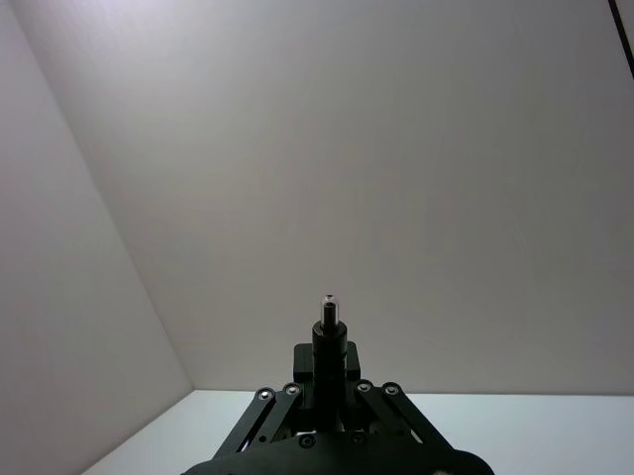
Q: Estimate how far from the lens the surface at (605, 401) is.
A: 416 mm.
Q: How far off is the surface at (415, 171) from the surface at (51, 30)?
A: 745 mm.
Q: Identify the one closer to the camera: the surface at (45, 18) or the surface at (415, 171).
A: The surface at (415, 171).
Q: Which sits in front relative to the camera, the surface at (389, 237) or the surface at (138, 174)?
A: The surface at (389, 237).
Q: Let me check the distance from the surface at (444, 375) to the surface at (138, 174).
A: 645 mm.
